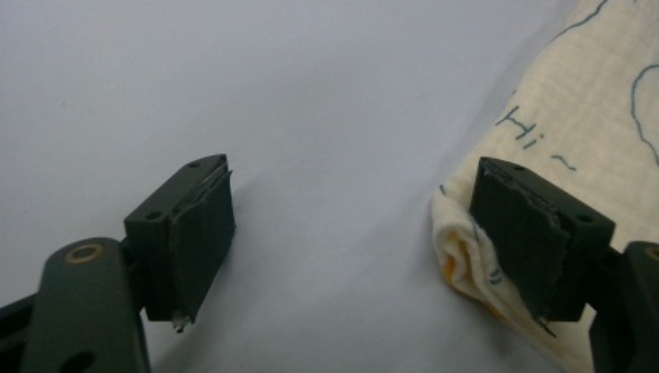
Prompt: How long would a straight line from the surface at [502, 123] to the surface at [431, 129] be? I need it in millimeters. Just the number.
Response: 24

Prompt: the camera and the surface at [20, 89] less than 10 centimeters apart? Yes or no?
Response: No.

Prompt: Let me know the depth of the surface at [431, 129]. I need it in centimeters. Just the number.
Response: 12.3

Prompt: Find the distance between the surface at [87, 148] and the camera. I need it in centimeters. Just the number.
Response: 11.3

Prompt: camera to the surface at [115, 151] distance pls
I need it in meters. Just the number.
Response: 0.113

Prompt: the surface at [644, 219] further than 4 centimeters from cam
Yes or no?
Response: Yes.

